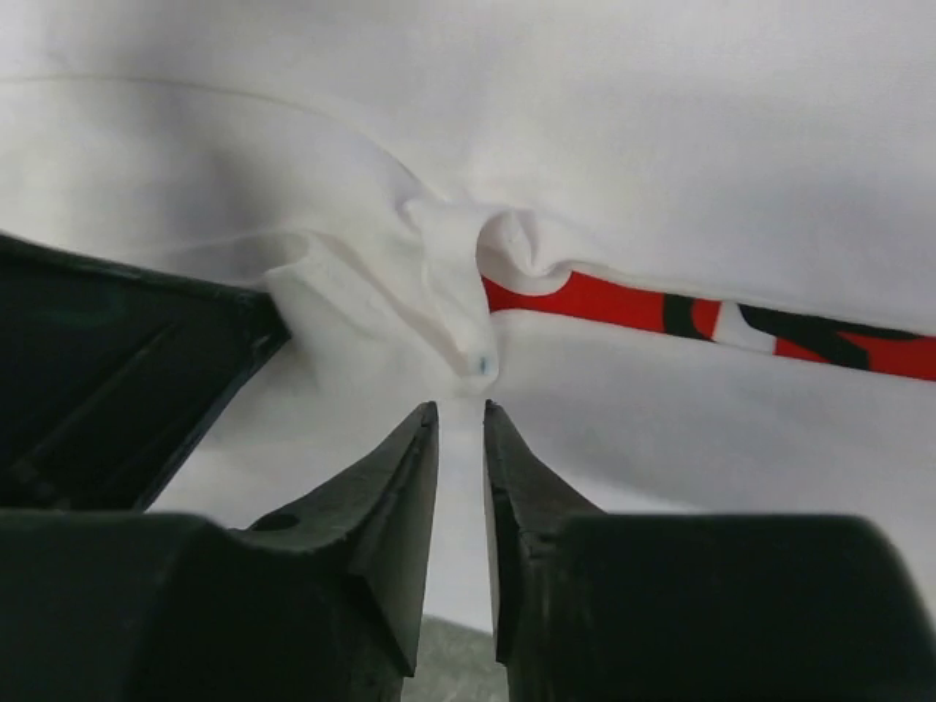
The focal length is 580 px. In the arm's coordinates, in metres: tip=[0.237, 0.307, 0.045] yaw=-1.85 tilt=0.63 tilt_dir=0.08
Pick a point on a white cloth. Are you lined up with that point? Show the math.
White cloth: at (326, 152)
Where the gripper would land if lowered straight down: (480, 391)
Error right in the image ~ -0.043 m
Error up in the image ~ 0.068 m
Image right, in the arm's axes = (cos(yaw), sin(yaw)) = (cos(-1.85), sin(-1.85)) = (-0.276, -0.961)
Image up, in the arm's axes = (-sin(yaw), cos(yaw)) = (0.961, -0.276)
Move = error right * image right + error up * image up = -0.043 * (-0.276, -0.961) + 0.068 * (0.961, -0.276) = (0.077, 0.023) m
Goal = tip + move = (0.237, 0.307) + (0.077, 0.023) = (0.314, 0.330) m
Length of the move = sqrt(0.077**2 + 0.023**2) = 0.080 m
Lined up (within 0.02 m)? 0.080 >= 0.02, so no
